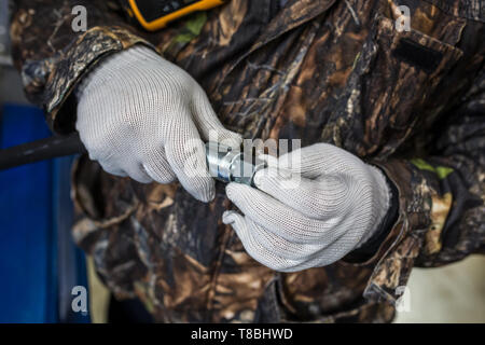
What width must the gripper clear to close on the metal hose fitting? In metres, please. 0.029
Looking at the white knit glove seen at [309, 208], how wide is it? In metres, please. 0.103
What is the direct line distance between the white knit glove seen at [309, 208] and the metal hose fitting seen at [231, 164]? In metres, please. 0.076
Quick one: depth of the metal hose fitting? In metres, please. 0.515
